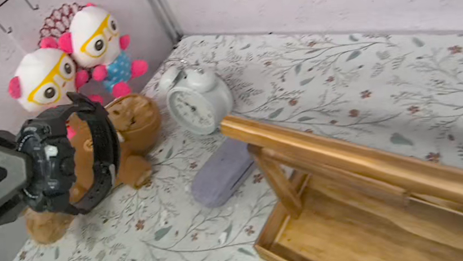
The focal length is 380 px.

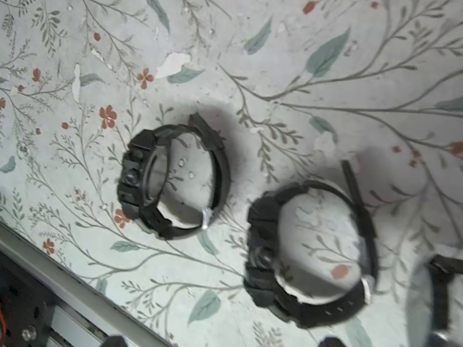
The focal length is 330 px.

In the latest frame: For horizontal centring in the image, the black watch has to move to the left.
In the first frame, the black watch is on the left.
